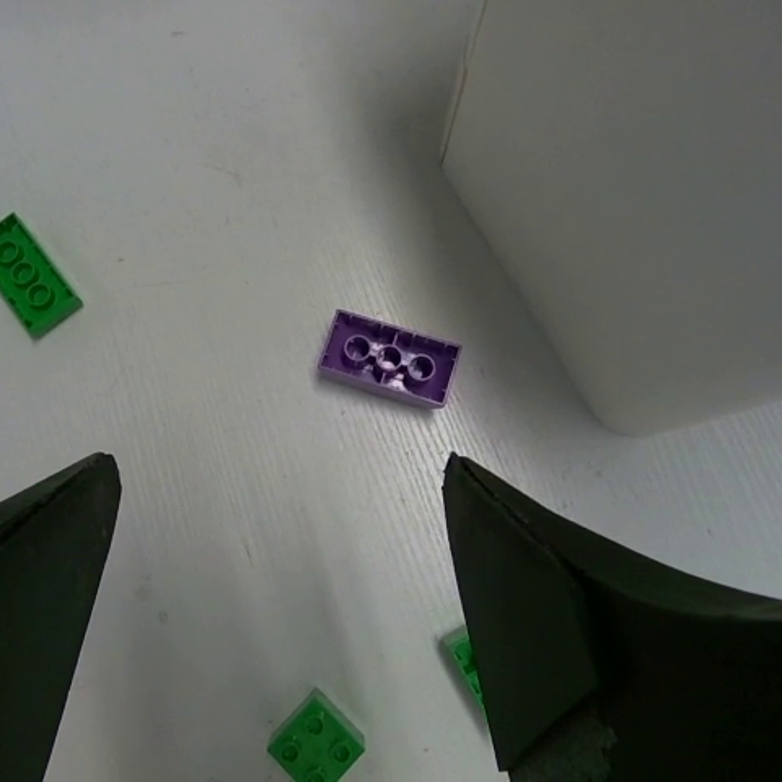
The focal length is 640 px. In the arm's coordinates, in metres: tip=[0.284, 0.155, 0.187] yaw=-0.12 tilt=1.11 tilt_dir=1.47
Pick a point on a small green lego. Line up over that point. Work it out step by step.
Small green lego: at (456, 642)
Spot straight below the gripper: (304, 509)
Error right in the image ≈ 0.072 m
Error up in the image ≈ -0.062 m
Image right, in the arm's axes = (cos(yaw), sin(yaw)) = (cos(-0.12), sin(-0.12)) = (0.993, -0.120)
Image up, in the arm's axes = (-sin(yaw), cos(yaw)) = (0.120, 0.993)
Move = error right * image right + error up * image up = 0.072 * (0.993, -0.120) + (-0.062) * (0.120, 0.993) = (0.064, -0.070) m
Goal = tip + move = (0.284, 0.155) + (0.064, -0.070) = (0.348, 0.085) m
Length of the move = sqrt(0.064^2 + (-0.070)^2) = 0.095 m
Lined up before the move (within 0.02 m)? 0.095 >= 0.02, so no
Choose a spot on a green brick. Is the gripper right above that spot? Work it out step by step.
Green brick: at (7, 251)
Spot straight below the gripper: (304, 509)
Error right in the image ≈ -0.164 m
Error up in the image ≈ 0.136 m
Image right, in the arm's axes = (cos(yaw), sin(yaw)) = (cos(-0.12), sin(-0.12)) = (0.993, -0.120)
Image up, in the arm's axes = (-sin(yaw), cos(yaw)) = (0.120, 0.993)
Move = error right * image right + error up * image up = -0.164 * (0.993, -0.120) + 0.136 * (0.120, 0.993) = (-0.147, 0.155) m
Goal = tip + move = (0.284, 0.155) + (-0.147, 0.155) = (0.137, 0.310) m
Length of the move = sqrt((-0.147)^2 + 0.155^2) = 0.214 m
Lined up (within 0.02 m)? 0.214 >= 0.02, so no
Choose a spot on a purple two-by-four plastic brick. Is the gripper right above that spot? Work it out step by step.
Purple two-by-four plastic brick: at (395, 362)
Spot straight below the gripper: (304, 509)
Error right in the image ≈ 0.045 m
Error up in the image ≈ 0.071 m
Image right, in the arm's axes = (cos(yaw), sin(yaw)) = (cos(-0.12), sin(-0.12)) = (0.993, -0.120)
Image up, in the arm's axes = (-sin(yaw), cos(yaw)) = (0.120, 0.993)
Move = error right * image right + error up * image up = 0.045 * (0.993, -0.120) + 0.071 * (0.120, 0.993) = (0.053, 0.065) m
Goal = tip + move = (0.284, 0.155) + (0.053, 0.065) = (0.337, 0.220) m
Length of the move = sqrt(0.053^2 + 0.065^2) = 0.084 m
Lined up (within 0.02 m)? 0.084 >= 0.02, so no
